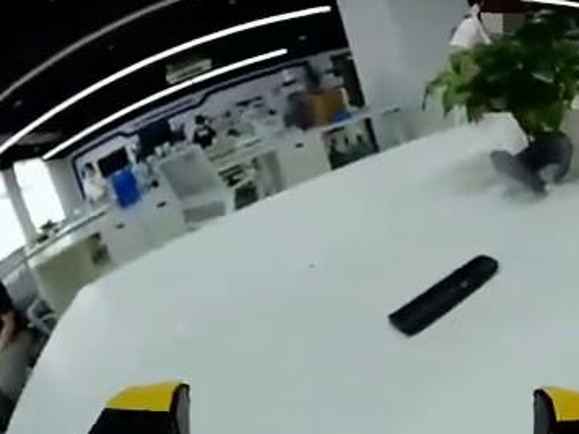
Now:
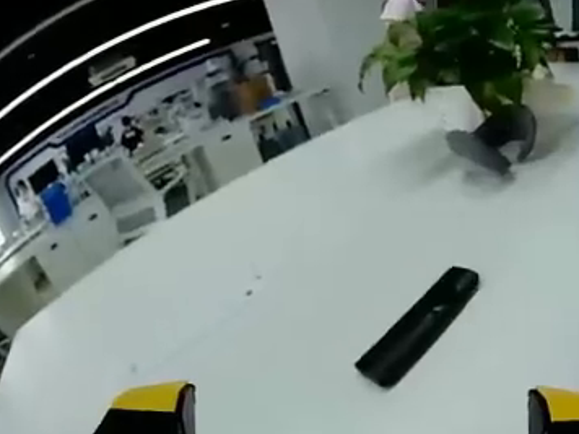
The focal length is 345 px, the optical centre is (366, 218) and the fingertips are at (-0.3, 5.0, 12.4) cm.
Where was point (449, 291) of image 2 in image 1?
[472, 272]
